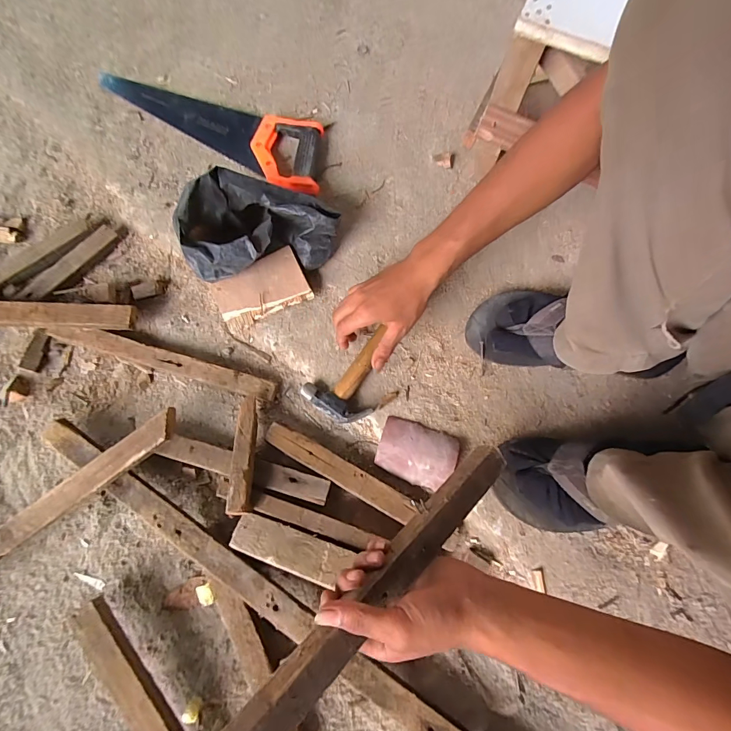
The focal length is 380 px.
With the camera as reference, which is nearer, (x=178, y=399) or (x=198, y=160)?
(x=178, y=399)

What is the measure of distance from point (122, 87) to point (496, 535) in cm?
91.6

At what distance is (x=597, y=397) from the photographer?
1.687 ft

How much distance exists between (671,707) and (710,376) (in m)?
0.29

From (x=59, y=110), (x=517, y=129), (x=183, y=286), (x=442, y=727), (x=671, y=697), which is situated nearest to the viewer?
(x=671, y=697)

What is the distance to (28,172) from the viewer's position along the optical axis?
60.9cm

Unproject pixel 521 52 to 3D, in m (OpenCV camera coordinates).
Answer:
(0.173, -0.348, 0.420)

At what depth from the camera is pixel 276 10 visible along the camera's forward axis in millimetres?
680

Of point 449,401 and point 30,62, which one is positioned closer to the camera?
point 449,401

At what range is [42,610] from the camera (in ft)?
1.50

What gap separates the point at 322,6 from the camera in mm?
685

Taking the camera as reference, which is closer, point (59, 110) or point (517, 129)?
point (517, 129)

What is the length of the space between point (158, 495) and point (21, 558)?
0.20m

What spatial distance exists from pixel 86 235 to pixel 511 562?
0.75 metres

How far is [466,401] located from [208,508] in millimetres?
367

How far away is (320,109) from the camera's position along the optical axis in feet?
2.09

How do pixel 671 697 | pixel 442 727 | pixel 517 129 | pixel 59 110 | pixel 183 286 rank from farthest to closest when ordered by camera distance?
pixel 59 110 → pixel 183 286 → pixel 517 129 → pixel 442 727 → pixel 671 697

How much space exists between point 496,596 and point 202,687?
38.1 centimetres

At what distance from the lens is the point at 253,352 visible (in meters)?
0.54

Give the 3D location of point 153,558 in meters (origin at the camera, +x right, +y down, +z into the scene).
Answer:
(-0.269, 0.244, 0.478)

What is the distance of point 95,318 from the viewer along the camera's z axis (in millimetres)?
511

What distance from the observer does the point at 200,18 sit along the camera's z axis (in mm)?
676

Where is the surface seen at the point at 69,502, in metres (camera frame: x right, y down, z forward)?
(-0.342, 0.159, 0.437)
